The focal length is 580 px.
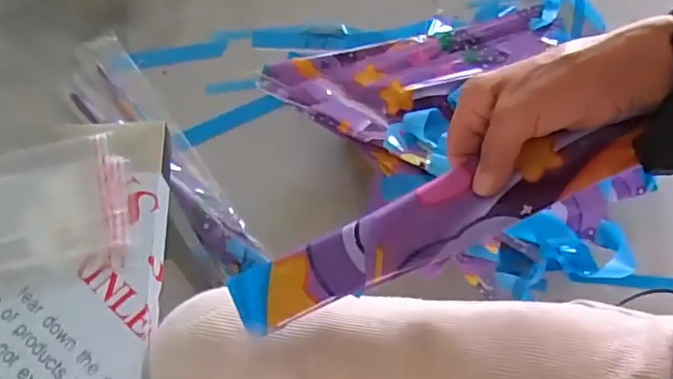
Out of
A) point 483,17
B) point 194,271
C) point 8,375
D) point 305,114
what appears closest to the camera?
point 8,375

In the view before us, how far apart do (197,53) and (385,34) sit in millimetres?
381

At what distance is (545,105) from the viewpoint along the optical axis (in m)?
0.346

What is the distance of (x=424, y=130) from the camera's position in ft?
3.152

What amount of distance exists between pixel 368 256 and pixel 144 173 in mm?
252

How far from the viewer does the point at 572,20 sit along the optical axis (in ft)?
3.897

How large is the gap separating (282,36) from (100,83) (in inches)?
14.56

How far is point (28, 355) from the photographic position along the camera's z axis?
1.486 feet

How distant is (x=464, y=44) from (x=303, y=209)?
41.5 cm

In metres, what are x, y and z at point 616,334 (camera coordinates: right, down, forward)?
(0.183, 0.095, 0.379)

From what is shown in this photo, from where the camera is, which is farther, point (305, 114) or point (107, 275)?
point (305, 114)

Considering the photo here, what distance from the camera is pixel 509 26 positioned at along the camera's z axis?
106.0 centimetres

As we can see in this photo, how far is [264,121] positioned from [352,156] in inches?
6.76

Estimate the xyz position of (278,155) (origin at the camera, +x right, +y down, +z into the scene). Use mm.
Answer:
(-100, -59, 999)

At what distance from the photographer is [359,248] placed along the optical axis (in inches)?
15.32

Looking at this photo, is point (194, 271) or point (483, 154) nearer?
point (483, 154)

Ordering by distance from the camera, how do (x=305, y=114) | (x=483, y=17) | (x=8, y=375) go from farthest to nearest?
1. (x=483, y=17)
2. (x=305, y=114)
3. (x=8, y=375)

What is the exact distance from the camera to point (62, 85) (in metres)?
1.149

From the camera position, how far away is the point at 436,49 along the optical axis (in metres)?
1.043

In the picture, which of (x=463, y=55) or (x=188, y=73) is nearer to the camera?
(x=463, y=55)

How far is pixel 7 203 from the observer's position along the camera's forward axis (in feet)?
1.691

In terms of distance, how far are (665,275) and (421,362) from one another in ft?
2.453

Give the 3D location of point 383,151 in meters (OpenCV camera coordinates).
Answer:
(0.076, -0.061, 0.941)
